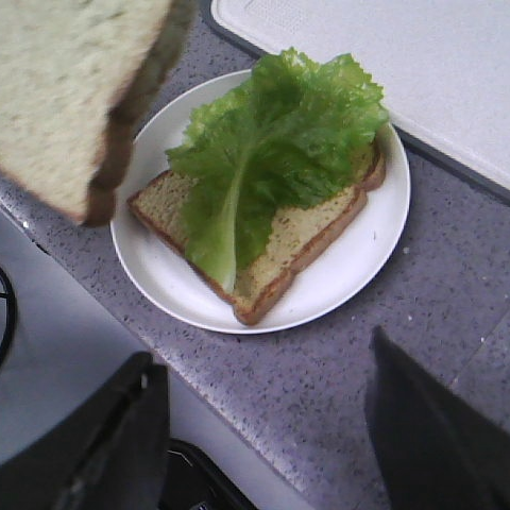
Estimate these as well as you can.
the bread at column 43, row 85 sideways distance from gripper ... 3.1 inches left.
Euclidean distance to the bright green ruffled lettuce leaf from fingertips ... 7.9 inches.
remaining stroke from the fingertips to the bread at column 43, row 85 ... 3.7 inches.
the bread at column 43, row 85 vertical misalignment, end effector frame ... 2.3 inches up.
